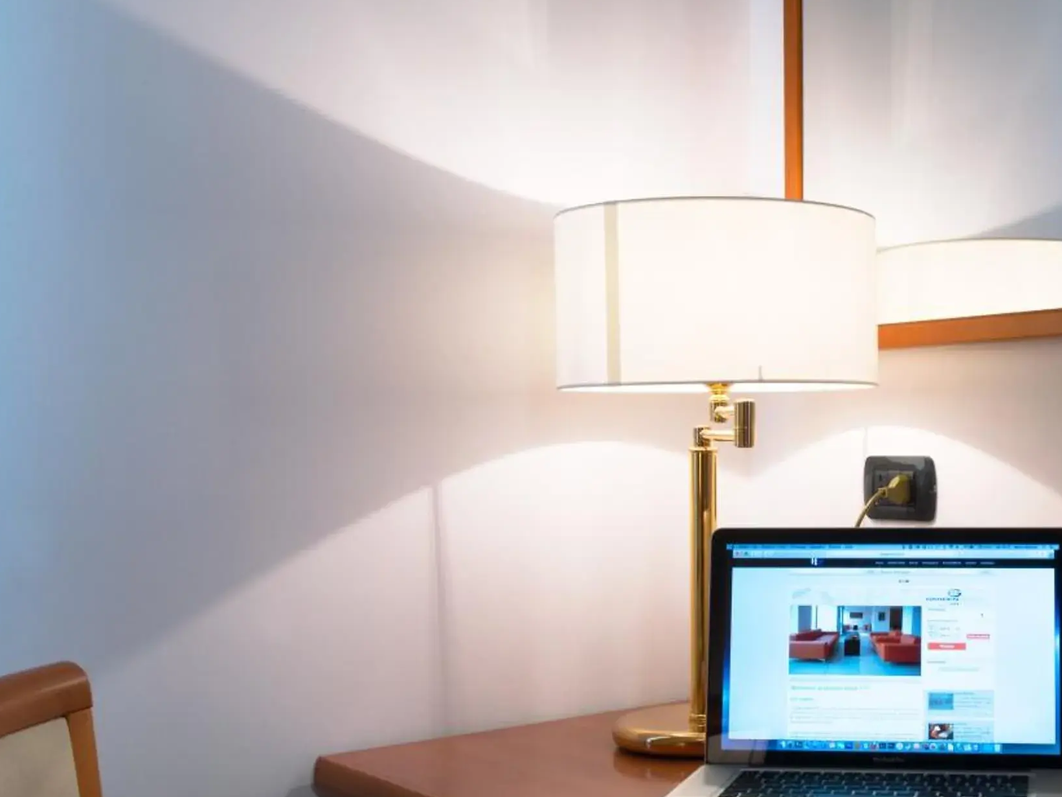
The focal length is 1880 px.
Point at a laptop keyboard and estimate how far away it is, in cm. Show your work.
Pixel: (877, 785)
Endpoints: (730, 785), (1025, 789)
Size in the image = sqrt((1025 - 730)^2 + (789 - 785)^2) = 295 px
True size ≈ 26.9 cm
Depth = focal length * true size / size in the image = 1880 * 26.9 / 295 = 171.4 cm
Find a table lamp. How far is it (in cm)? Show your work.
Pixel: (712, 343)
Endpoints: (658, 754), (732, 199)
Size in the image = sqrt((732 - 658)^2 + (754 - 199)^2) = 560 px
True size ≈ 56.5 cm
Depth = focal length * true size / size in the image = 1880 * 56.5 / 560 = 189.7 cm
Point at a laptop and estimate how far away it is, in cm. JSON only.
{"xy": [887, 692], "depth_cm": 176.8}
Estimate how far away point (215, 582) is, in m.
1.89
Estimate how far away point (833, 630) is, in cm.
179.6
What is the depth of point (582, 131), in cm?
222.0
